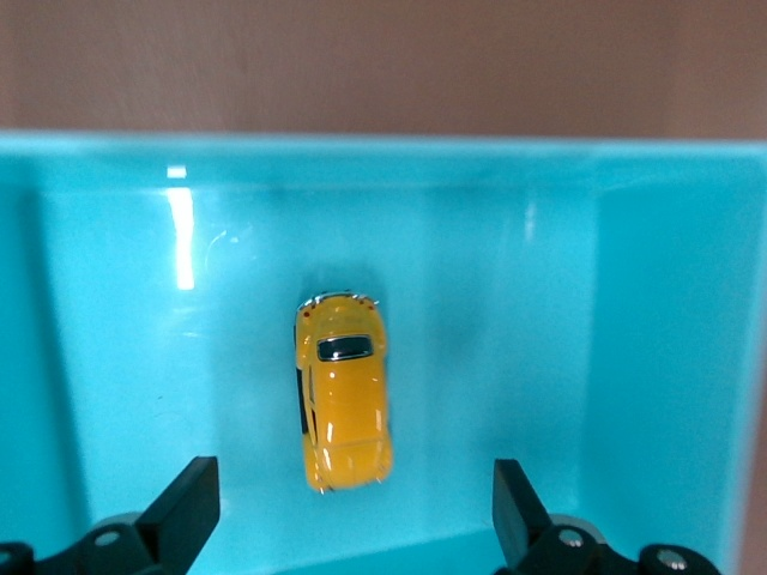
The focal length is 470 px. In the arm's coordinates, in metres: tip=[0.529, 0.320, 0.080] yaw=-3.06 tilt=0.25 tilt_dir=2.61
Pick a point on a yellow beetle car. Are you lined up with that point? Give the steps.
Yellow beetle car: pixel (343, 404)
Going straight down, the gripper lands at: (342, 404)
Offset right in the picture ~ 0.001 m
Offset up in the picture ~ 0.001 m
Picture right, in the arm's axes = (cos(yaw), sin(yaw)) = (cos(-3.06), sin(-3.06)) = (-0.997, -0.082)
Picture up, in the arm's axes = (-sin(yaw), cos(yaw)) = (0.082, -0.997)
Move = offset right * picture right + offset up * picture up = 0.001 * (-0.997, -0.082) + 0.001 * (0.082, -0.997) = (-0.001, -0.001) m
Target = tip + move = (0.529, 0.320) + (-0.001, -0.001) = (0.528, 0.319) m
Length of the move = sqrt((-0.001)**2 + (-0.001)**2) = 0.001 m
Lined up (within 0.02 m)? 0.001 < 0.02, so yes
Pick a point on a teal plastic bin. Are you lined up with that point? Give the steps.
Teal plastic bin: pixel (647, 300)
Going straight down, the gripper lands at: (342, 404)
Offset right in the picture ~ 0.163 m
Offset up in the picture ~ 0.037 m
Picture right, in the arm's axes = (cos(yaw), sin(yaw)) = (cos(-3.06), sin(-3.06)) = (-0.997, -0.082)
Picture up, in the arm's axes = (-sin(yaw), cos(yaw)) = (0.082, -0.997)
Move = offset right * picture right + offset up * picture up = 0.163 * (-0.997, -0.082) + 0.037 * (0.082, -0.997) = (-0.159, -0.050) m
Target = tip + move = (0.529, 0.320) + (-0.159, -0.050) = (0.370, 0.270) m
Length of the move = sqrt((-0.159)**2 + (-0.050)**2) = 0.167 m
Lined up (within 0.02 m)? 0.167 >= 0.02, so no
